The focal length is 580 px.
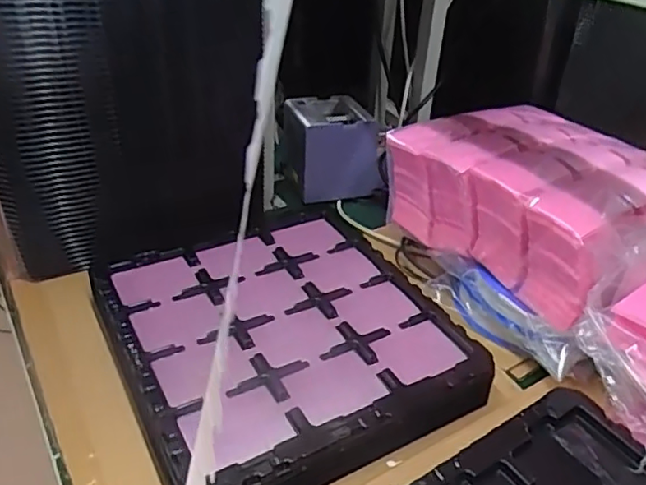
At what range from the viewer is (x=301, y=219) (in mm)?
823

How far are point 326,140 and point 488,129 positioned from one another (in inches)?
10.79

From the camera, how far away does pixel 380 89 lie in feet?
3.970

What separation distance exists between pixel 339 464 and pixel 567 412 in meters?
0.210

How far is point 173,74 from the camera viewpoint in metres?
0.964

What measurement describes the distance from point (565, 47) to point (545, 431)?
0.627m

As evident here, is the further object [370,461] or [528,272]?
[528,272]

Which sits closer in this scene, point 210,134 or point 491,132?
point 491,132

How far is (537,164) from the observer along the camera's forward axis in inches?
27.08

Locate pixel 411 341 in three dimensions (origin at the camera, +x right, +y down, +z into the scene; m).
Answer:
(0.098, 0.109, 0.646)

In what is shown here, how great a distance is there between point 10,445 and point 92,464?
956 millimetres

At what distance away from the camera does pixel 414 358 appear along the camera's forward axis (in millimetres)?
618

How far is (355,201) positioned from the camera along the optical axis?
0.974 m

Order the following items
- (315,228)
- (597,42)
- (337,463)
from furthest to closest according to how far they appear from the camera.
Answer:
(597,42), (315,228), (337,463)

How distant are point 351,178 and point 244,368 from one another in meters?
0.434

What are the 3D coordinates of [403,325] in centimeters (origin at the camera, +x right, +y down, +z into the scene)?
(9.2, 9.5, 66.3)

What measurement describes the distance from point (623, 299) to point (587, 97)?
1.981 feet

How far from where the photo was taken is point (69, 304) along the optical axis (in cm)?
75.4

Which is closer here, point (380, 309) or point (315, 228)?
point (380, 309)

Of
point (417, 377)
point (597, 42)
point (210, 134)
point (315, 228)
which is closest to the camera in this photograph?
point (417, 377)

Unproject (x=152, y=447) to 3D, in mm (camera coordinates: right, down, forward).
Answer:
(-153, 184, 540)

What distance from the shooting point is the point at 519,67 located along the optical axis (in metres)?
0.983

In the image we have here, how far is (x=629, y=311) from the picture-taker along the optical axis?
530mm
